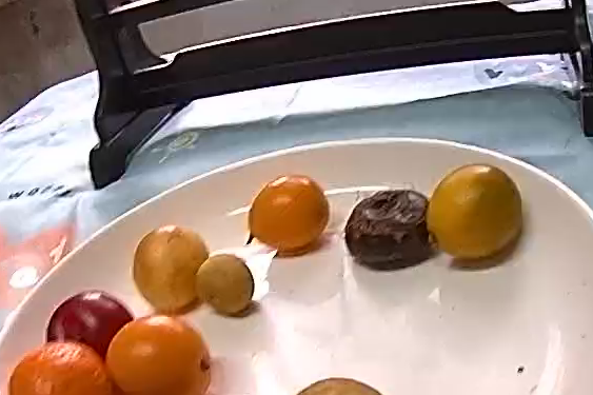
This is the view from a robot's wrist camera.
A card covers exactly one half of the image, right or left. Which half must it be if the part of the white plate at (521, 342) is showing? left
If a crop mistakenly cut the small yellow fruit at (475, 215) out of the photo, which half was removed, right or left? right
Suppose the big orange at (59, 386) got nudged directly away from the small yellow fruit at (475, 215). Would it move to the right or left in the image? left
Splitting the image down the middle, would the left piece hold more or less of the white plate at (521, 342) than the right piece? less
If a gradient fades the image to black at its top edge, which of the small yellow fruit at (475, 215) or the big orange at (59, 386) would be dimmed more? the small yellow fruit
